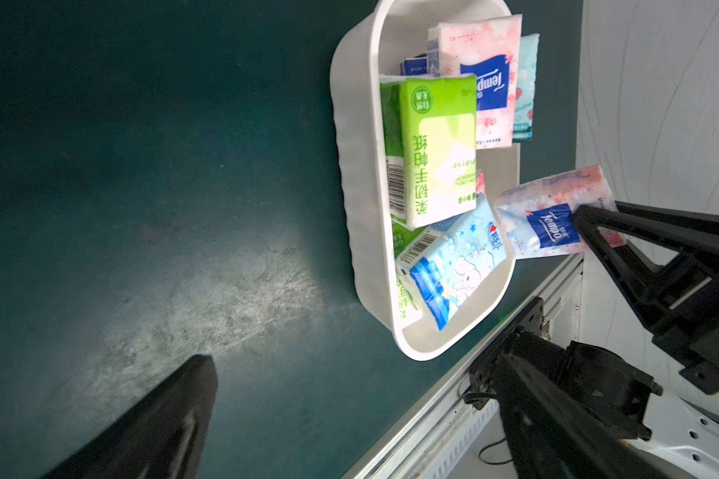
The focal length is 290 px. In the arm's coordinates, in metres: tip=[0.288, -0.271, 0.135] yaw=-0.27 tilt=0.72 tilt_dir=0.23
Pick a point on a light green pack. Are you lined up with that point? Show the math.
Light green pack: at (427, 105)
Spot straight below the gripper: (243, 269)
Error right in the image ~ 0.071 m
Error up in the image ~ 0.091 m
Image right, in the arm's axes = (cos(yaw), sin(yaw)) = (cos(-0.27), sin(-0.27)) = (0.964, -0.267)
Image up, in the arm's axes = (-sin(yaw), cos(yaw)) = (0.267, 0.964)
Move = error right * image right + error up * image up = 0.071 * (0.964, -0.267) + 0.091 * (0.267, 0.964) = (0.093, 0.069) m
Goal = tip + move = (0.288, -0.271) + (0.093, 0.069) = (0.381, -0.202) m
Length of the move = sqrt(0.093**2 + 0.069**2) = 0.116 m
Lined up (within 0.02 m)? 0.116 >= 0.02, so no
